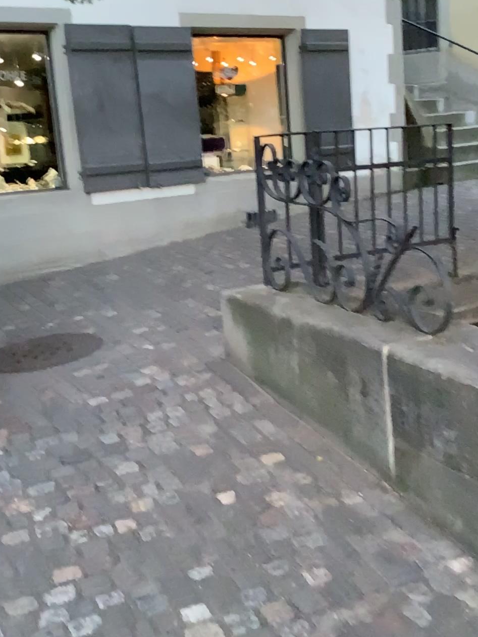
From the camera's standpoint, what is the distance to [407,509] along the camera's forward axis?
290 cm

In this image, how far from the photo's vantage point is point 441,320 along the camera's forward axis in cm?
322

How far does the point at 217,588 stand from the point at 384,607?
506 mm

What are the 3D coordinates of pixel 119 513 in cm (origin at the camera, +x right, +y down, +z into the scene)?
(-43, 70, 298)

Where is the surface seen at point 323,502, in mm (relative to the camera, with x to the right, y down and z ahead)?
(311, 669, 2975)

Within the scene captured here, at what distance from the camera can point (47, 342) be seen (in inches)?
191

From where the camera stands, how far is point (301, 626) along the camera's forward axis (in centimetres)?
231

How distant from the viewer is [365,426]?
3.13 metres

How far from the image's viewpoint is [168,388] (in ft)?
13.5

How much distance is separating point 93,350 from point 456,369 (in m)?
2.64

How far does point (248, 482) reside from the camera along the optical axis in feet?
10.3

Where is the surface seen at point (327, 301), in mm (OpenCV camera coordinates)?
(418, -81, 3791)

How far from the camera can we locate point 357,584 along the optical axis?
249 cm

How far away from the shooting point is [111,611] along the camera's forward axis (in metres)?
2.44
